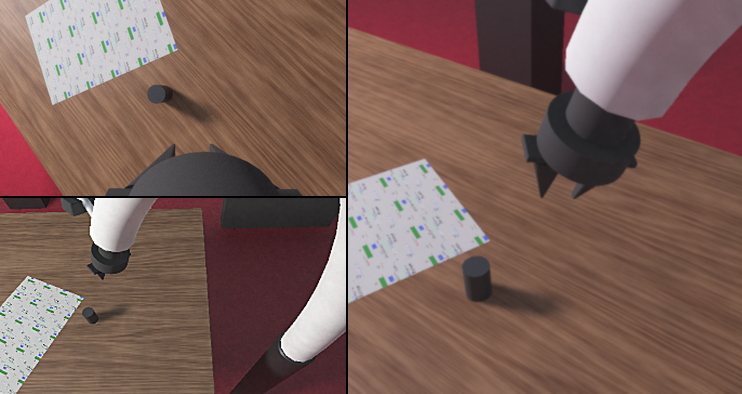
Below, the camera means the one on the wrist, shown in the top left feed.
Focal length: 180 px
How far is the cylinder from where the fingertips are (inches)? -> Estimated at 5.6 in.
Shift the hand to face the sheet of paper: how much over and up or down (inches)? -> Roughly 6.9 in left and 3.4 in up.
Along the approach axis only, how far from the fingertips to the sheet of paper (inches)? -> Approx. 9.2 in.
